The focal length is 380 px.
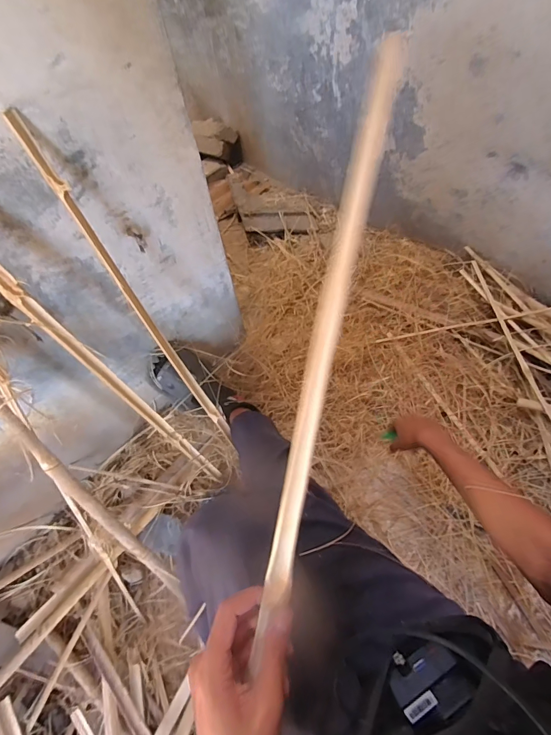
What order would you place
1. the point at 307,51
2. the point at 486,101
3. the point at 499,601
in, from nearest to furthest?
1. the point at 499,601
2. the point at 486,101
3. the point at 307,51

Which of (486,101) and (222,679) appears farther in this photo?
(486,101)

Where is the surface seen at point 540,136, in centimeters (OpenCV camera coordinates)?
(65.0, -55.7, 90.3)

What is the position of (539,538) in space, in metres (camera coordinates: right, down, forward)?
(0.318, 0.205, 0.423)

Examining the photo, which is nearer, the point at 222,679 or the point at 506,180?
the point at 222,679

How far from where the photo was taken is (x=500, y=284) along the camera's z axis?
1.14 m

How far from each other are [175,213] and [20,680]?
1.05 m

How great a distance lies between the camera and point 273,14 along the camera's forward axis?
124.1 cm

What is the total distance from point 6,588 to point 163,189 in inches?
39.64

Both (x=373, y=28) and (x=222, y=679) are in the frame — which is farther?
(x=373, y=28)

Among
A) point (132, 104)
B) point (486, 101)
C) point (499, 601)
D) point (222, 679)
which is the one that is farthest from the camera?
point (486, 101)

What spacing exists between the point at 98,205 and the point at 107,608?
2.711 feet

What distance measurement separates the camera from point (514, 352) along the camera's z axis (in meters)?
1.02

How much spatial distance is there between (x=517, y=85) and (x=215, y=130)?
1.13m

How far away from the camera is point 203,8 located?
4.678 ft

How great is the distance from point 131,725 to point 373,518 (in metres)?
0.65

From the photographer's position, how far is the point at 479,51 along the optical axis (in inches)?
35.10

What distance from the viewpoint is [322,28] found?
1.14 meters

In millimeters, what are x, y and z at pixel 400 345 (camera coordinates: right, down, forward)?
(378, -61, 1101)

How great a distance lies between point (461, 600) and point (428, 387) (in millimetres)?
519

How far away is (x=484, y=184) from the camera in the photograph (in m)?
1.06

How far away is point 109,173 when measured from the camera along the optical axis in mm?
653

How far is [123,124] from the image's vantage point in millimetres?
623
